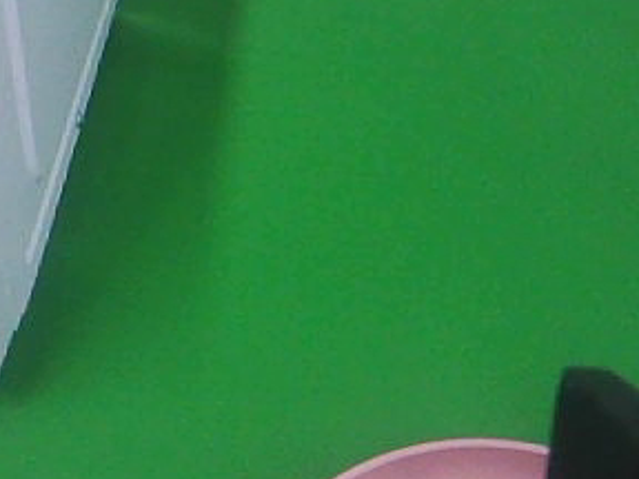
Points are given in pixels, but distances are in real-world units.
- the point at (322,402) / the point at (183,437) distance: 6 centimetres
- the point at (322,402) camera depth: 47 centimetres
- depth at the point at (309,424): 46 centimetres
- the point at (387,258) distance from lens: 52 centimetres
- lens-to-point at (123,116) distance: 57 centimetres
